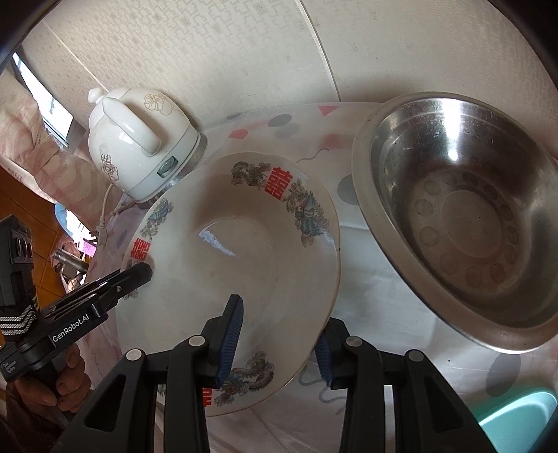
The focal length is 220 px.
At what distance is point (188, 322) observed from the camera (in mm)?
147

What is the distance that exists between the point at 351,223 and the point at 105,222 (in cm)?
42.1

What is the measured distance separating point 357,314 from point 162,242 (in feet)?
0.578

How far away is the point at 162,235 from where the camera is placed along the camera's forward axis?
18.7 centimetres

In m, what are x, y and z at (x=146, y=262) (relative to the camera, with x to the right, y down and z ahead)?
(-0.121, 0.018, 0.178)

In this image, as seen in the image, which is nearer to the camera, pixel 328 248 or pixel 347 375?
pixel 347 375

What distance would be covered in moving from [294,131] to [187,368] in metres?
0.233

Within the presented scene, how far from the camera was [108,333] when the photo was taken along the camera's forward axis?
7.92 inches

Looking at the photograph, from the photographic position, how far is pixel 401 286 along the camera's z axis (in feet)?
0.359

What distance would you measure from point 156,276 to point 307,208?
14.7 centimetres

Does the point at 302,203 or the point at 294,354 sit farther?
the point at 302,203

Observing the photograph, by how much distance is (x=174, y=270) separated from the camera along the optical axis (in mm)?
178

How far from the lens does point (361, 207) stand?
8.7 cm

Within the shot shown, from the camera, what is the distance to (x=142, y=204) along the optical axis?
0.278 meters

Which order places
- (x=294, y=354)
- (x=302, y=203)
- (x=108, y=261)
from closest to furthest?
(x=294, y=354)
(x=302, y=203)
(x=108, y=261)

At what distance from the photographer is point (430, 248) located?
0.361 ft

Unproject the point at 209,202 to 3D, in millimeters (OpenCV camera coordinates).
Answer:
(-57, -36, 180)
